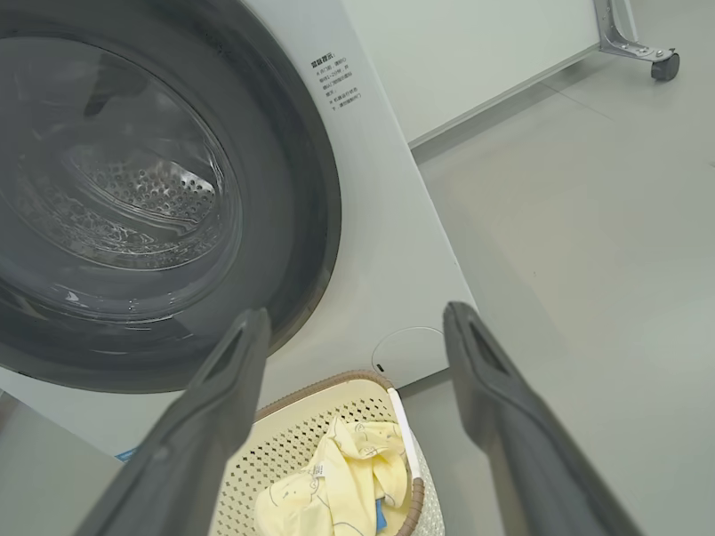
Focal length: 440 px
In the depth comparison of the door at column 296, row 175 and the surface at column 91, row 177, the closer one is the door at column 296, row 175.
The basket at column 413, row 512 is at a depth of 39.1 cm.
Between the surface at column 366, row 318 and the surface at column 575, row 20, the one lying at greater depth is the surface at column 575, row 20.
